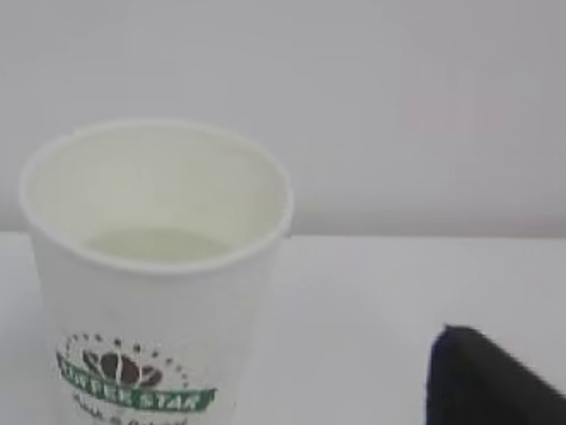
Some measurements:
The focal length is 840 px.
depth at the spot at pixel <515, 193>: 0.49 meters
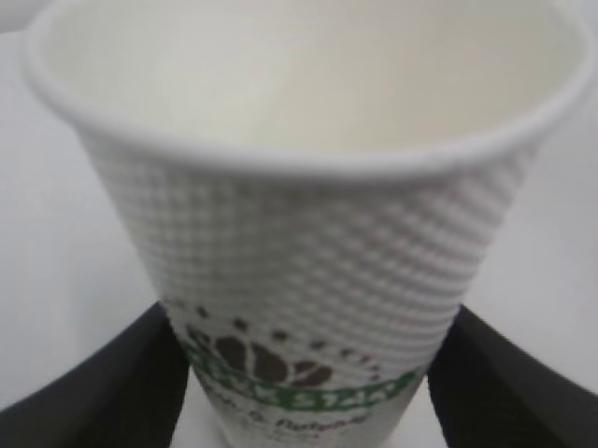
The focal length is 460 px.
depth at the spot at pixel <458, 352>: 0.10 meters
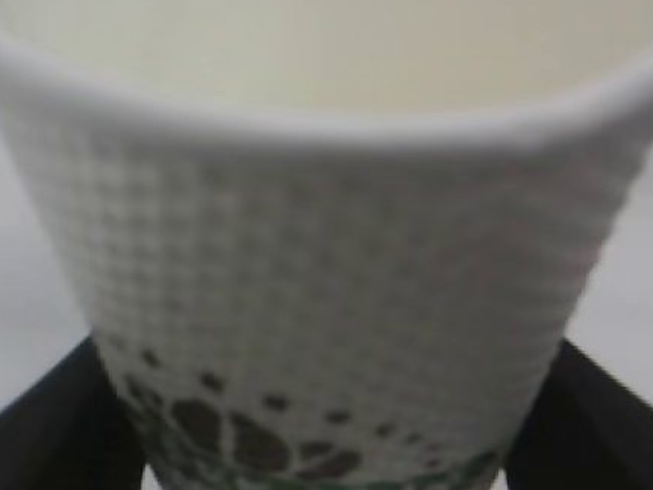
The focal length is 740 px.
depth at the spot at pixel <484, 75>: 0.10 meters
